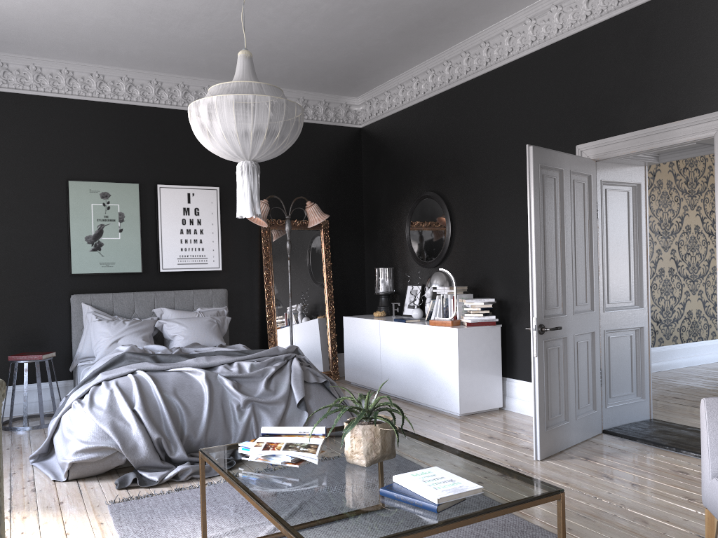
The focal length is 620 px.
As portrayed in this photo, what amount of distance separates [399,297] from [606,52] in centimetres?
394

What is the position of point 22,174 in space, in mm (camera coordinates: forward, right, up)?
(6822, -3690, 1171)

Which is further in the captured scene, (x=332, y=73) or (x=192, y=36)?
(x=332, y=73)

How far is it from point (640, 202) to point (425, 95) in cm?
295

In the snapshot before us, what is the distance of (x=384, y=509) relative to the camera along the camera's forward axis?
233cm

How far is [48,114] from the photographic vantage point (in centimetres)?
694

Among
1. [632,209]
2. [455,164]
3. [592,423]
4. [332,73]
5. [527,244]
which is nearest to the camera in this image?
[592,423]

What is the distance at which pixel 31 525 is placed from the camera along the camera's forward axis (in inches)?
146

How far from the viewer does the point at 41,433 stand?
19.4 ft

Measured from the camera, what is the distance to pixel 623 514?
143 inches

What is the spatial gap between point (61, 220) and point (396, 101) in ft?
14.0

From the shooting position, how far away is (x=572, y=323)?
16.5ft

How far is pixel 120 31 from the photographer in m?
6.14

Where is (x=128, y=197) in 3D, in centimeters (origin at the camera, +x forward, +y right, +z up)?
(731, -271, 99)

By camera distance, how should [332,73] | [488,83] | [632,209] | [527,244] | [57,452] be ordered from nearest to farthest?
[57,452] < [632,209] < [527,244] < [488,83] < [332,73]

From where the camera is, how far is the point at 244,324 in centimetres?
805

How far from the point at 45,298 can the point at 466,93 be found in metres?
5.20

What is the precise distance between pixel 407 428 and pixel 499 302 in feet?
5.55

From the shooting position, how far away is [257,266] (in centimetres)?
814

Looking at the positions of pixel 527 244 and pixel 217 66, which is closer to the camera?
pixel 527 244

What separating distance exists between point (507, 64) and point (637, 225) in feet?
6.78

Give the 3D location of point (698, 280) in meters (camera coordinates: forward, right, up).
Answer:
(8.92, 4.86, 0.01)

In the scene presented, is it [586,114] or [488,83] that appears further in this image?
[488,83]
